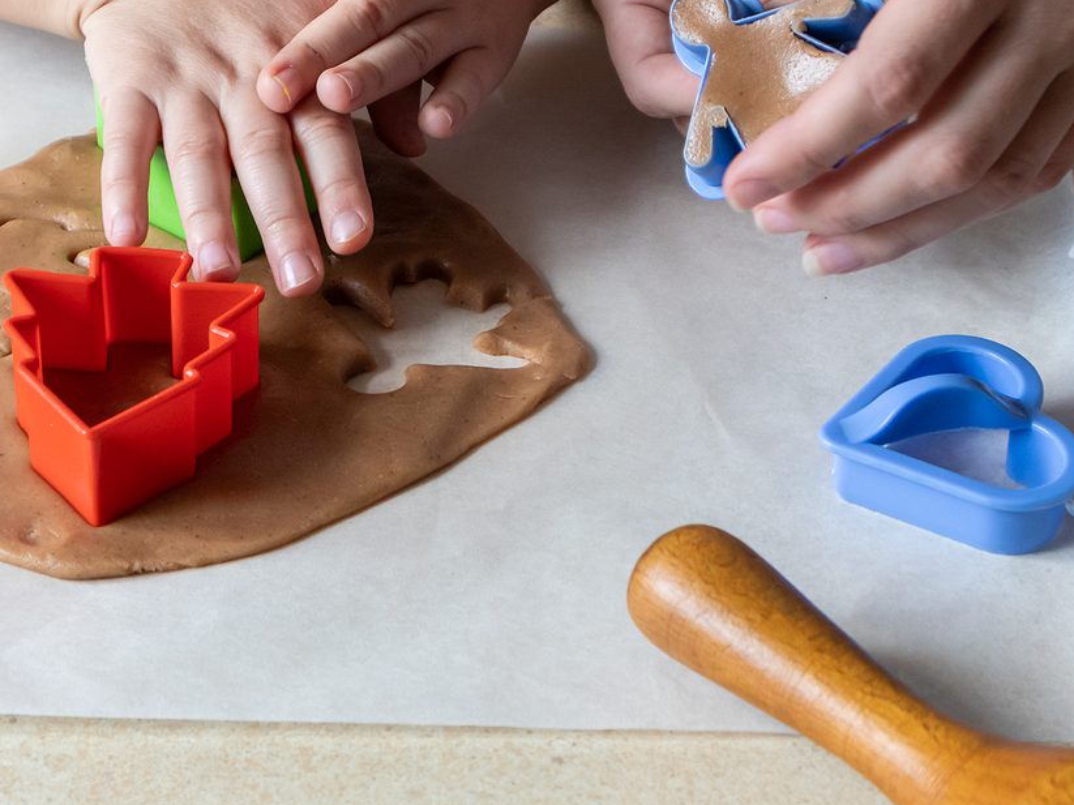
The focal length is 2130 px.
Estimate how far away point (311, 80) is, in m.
0.543
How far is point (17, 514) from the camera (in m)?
0.461
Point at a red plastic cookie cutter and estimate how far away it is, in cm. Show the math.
Position in the image: (84, 347)
Edges: (69, 501), (183, 253)
Apparent span = √((183 − 69)² + (501 − 253)²) = 273 px
Actual span ≈ 6.1 cm
Distance = focal length × actual span / apparent span = 2130 × 6.1 / 273 = 47.6 cm
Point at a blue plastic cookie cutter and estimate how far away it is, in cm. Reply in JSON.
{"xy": [957, 406], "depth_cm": 48.6}
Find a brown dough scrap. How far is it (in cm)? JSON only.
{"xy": [278, 428], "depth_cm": 48.7}
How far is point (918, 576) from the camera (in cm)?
45.9
